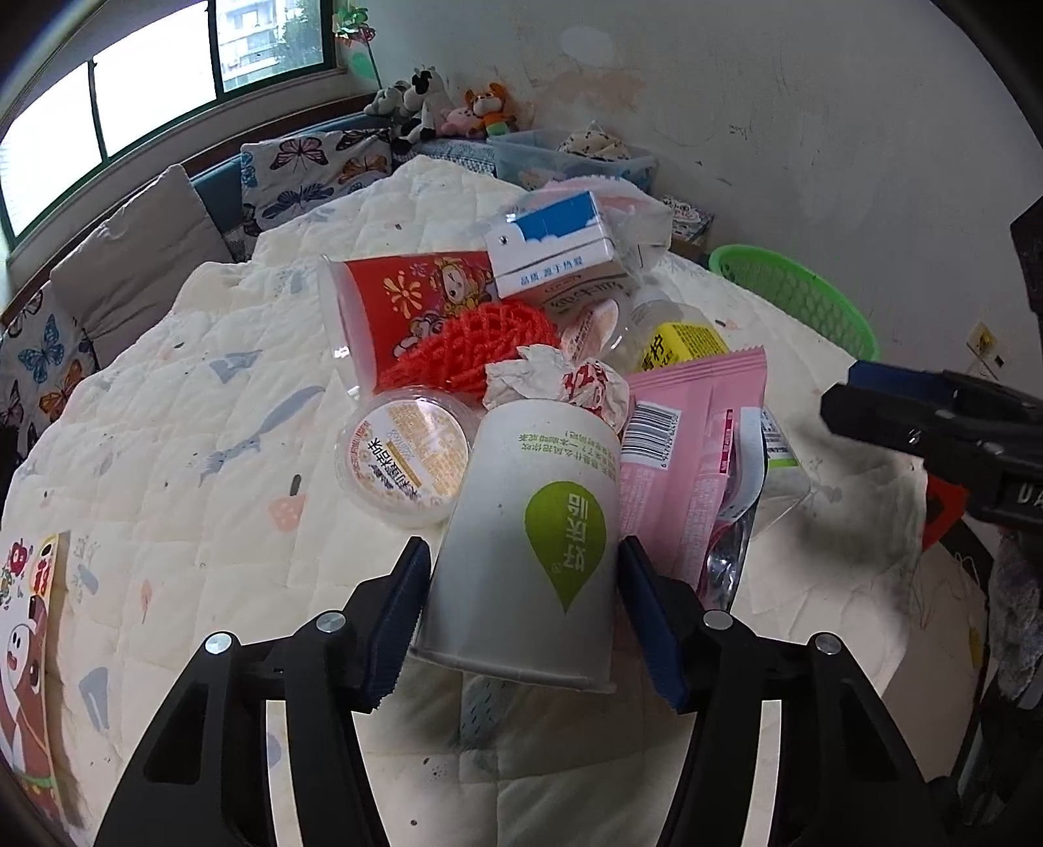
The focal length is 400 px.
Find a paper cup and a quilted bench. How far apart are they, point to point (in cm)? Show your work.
Paper cup: pixel (528, 546), depth ≈ 9.4 cm
Quilted bench: pixel (195, 423), depth ≈ 21.9 cm
Gap across the image ≈ 23.9 cm
Depth gap = 21.9 - 9.4 = 12.5 cm
Distance = sqrt(gap across the image^2 + depth gap^2) = sqrt(23.9^2 + 12.5^2) = 27.0 cm
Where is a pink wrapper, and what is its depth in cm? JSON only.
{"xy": [690, 456], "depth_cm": 14.5}
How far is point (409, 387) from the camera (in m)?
0.170
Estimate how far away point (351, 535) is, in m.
0.180
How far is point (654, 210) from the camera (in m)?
0.232
